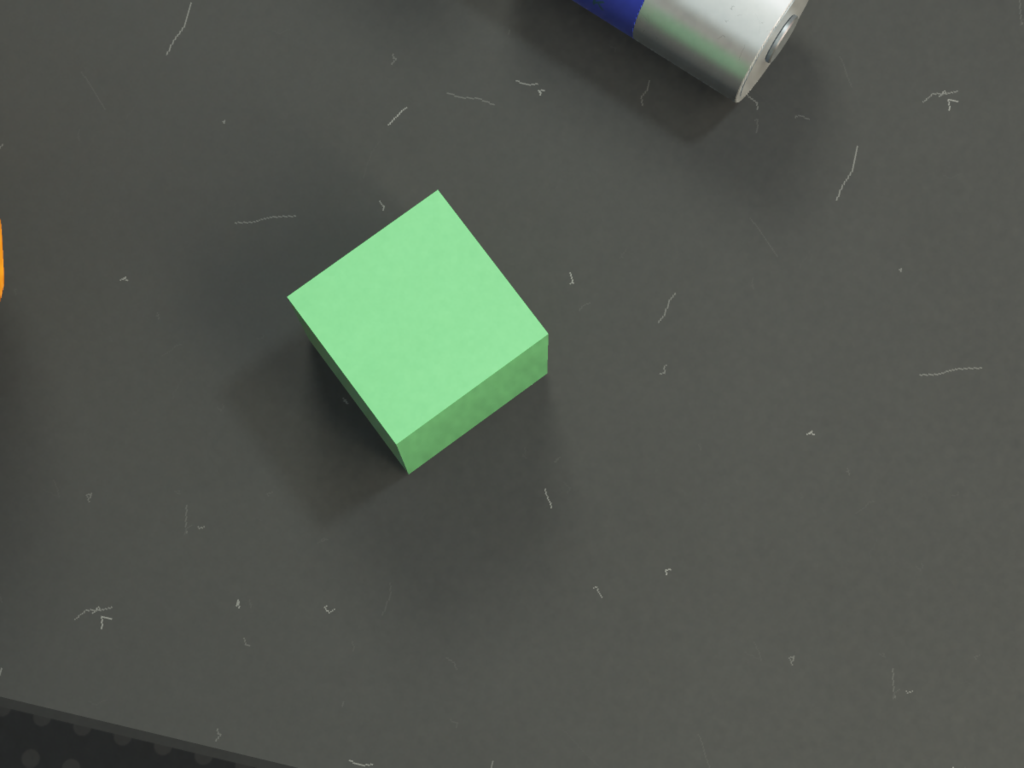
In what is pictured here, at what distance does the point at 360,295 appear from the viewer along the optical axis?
1.214 feet

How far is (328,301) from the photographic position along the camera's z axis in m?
0.370

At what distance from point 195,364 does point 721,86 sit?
0.127m

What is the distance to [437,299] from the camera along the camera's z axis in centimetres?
37.0

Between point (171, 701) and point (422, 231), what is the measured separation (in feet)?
0.366

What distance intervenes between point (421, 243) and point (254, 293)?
0.053 metres

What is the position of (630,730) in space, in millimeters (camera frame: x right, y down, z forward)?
(24, 72, 388)

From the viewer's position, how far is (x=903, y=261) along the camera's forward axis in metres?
0.408

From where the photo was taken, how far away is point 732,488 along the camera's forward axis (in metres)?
0.399

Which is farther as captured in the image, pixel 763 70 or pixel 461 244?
pixel 763 70

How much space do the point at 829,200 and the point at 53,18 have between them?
178 mm

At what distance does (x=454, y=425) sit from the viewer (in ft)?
1.266

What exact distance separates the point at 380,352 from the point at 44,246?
0.091 metres

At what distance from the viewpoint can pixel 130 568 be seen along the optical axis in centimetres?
39.7

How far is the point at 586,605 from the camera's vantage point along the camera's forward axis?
394 mm

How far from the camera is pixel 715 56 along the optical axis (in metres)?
0.392

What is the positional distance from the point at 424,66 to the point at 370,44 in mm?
13

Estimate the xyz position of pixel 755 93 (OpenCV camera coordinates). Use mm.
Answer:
(54, -64, 417)

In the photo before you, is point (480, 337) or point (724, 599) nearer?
point (480, 337)

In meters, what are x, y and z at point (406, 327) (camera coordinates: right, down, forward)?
(-0.021, -0.011, 0.369)

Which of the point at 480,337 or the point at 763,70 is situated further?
the point at 763,70
